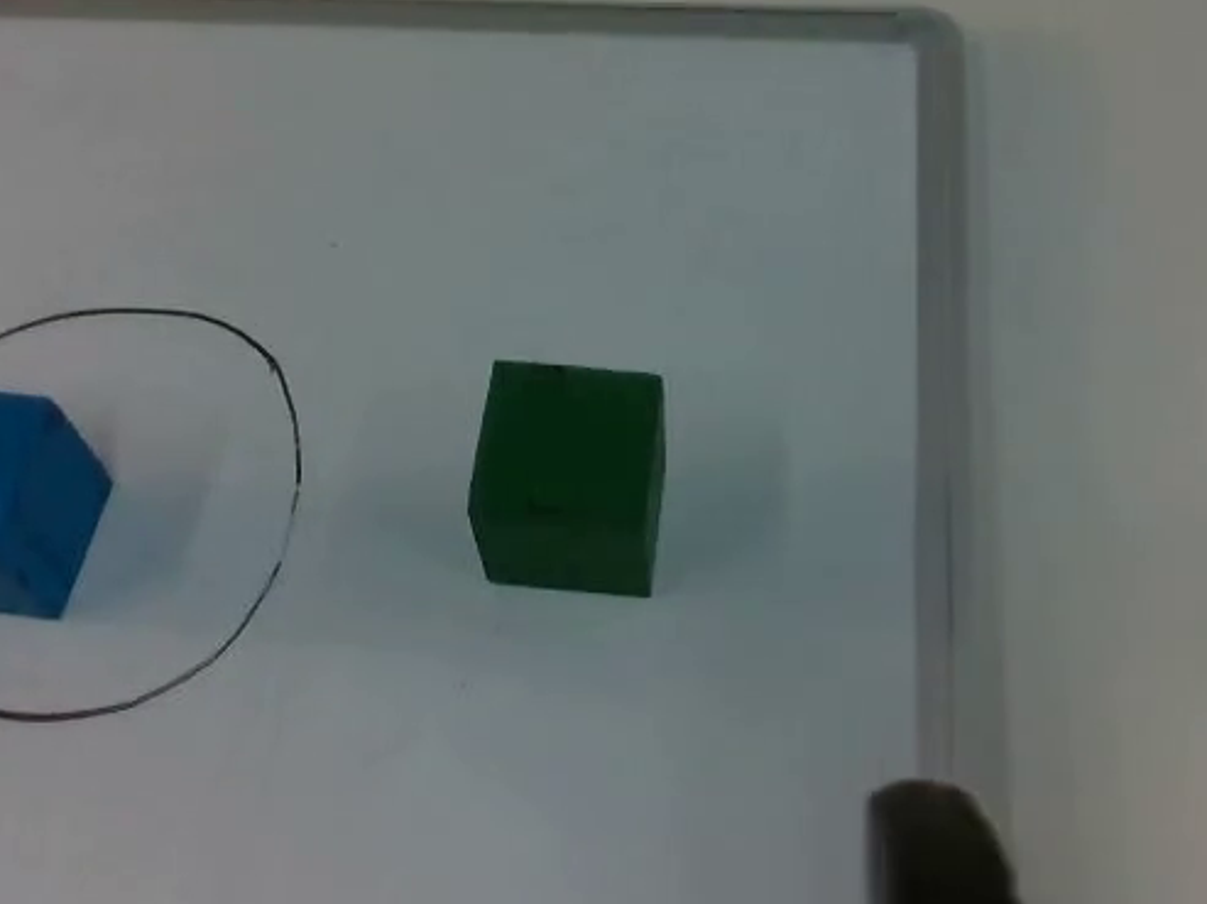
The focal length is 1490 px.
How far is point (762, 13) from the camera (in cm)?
55.7
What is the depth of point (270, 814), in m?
0.418
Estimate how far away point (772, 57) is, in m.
0.550
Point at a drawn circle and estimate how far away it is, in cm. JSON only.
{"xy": [231, 331], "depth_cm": 50.2}
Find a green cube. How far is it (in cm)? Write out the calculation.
Position in the image: (566, 474)
Endpoints: (558, 586), (577, 369)
Size in pixels = √((577 − 558)² + (586 − 369)²) = 218 px
Physical size ≈ 6.5 cm
Distance from the camera = focal length × physical size / size in pixels = 1490 × 6.5 / 218 = 44.4 cm
